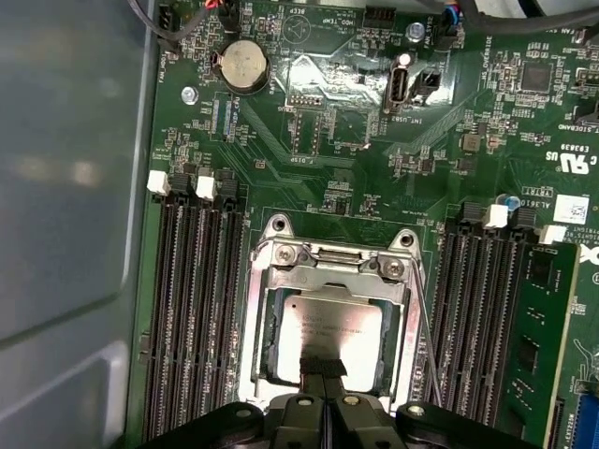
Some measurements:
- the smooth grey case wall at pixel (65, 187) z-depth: 122 mm
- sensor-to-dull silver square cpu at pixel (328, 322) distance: 157 mm
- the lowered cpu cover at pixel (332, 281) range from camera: 158 mm
